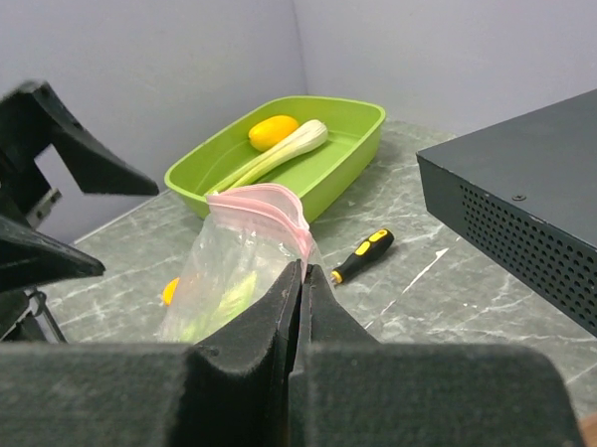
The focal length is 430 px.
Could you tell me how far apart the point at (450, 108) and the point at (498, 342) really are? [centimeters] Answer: About 47.9 centimeters apart.
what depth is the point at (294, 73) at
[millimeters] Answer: Approximately 1016 millimeters.
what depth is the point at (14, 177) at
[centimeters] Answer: The depth is 34.3 centimeters.
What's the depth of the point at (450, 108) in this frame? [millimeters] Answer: 780 millimeters, roughly.
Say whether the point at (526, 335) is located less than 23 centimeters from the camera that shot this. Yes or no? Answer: No
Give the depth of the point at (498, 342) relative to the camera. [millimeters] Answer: Looks like 448 millimeters.
